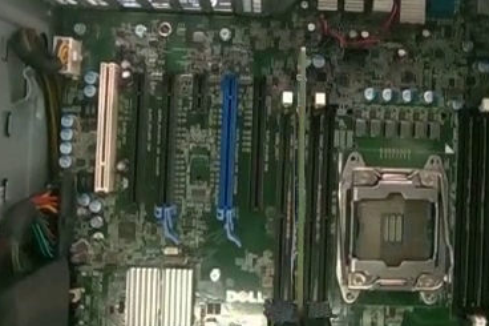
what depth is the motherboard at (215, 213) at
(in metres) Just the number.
0.359
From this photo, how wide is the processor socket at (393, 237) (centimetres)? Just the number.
7.7
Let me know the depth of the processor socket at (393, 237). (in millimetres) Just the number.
361
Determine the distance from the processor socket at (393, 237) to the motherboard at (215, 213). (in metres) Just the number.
0.124
